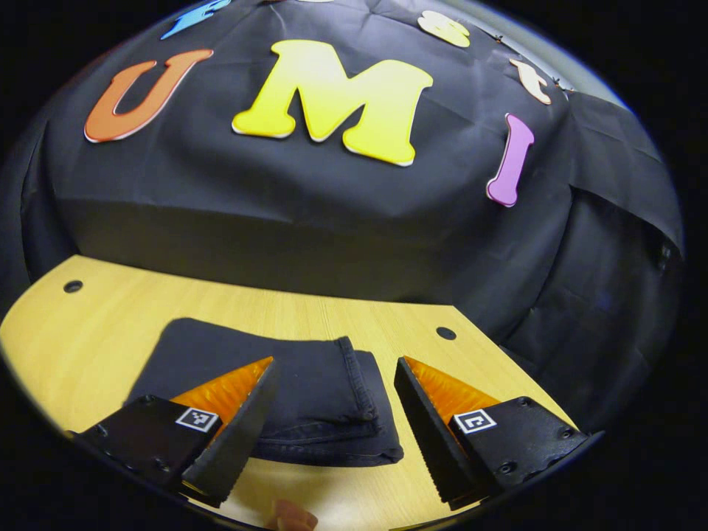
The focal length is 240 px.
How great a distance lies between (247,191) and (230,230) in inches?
3.42

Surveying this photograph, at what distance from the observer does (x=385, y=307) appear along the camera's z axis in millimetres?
579

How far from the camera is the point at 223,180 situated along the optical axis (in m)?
0.337

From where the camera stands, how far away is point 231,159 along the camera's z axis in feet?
1.063

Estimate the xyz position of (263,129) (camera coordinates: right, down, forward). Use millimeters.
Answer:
(-150, -265, 318)

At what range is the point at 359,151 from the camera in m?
0.388

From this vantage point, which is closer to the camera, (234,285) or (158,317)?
(158,317)

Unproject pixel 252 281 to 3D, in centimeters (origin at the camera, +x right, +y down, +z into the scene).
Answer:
(-21.2, 3.7, 46.0)

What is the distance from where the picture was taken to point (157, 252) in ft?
1.153

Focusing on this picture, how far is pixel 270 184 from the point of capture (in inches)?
14.48

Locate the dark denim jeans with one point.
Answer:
[286, 384]

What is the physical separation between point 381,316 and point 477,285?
1.003 feet

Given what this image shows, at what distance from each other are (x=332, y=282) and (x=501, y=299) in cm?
53.8

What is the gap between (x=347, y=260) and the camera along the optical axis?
49.7cm

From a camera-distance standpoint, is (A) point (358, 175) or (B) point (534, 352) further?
(B) point (534, 352)

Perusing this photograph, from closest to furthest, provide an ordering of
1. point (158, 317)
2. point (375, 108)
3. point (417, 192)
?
point (158, 317) < point (375, 108) < point (417, 192)

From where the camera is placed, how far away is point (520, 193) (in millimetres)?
472

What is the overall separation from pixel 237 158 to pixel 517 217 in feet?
2.175
